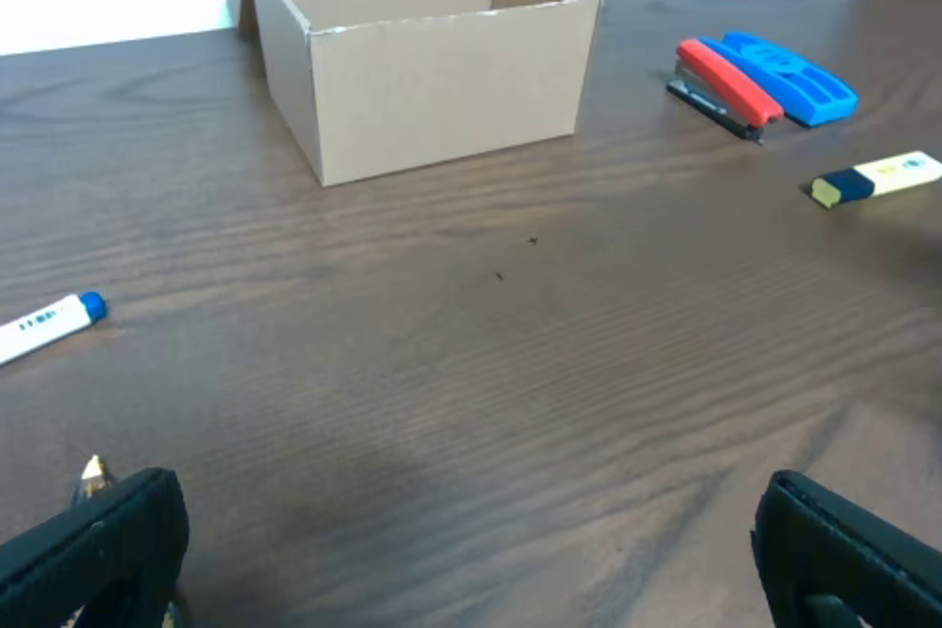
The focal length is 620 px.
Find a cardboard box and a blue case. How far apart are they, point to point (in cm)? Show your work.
Cardboard box: at (426, 37), depth ≈ 34.8 cm
Blue case: at (811, 92), depth ≈ 48.9 cm
Difference across the image ≈ 29.8 cm
Depth difference = 48.9 - 34.8 = 14.1 cm
Straight-line distance = sqrt(difference across the image^2 + depth difference^2) = sqrt(29.8^2 + 14.1^2) = 33.0 cm
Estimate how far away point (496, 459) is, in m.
0.259
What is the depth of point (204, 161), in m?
0.402
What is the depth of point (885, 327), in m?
0.333
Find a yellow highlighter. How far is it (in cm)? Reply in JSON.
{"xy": [887, 176], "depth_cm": 41.5}
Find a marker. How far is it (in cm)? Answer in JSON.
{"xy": [0, 344], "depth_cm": 27.1}
